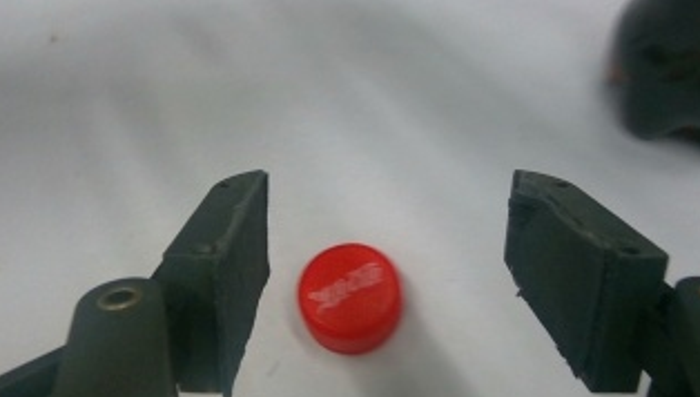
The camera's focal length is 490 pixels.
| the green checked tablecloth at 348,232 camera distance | not found |
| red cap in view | yes |
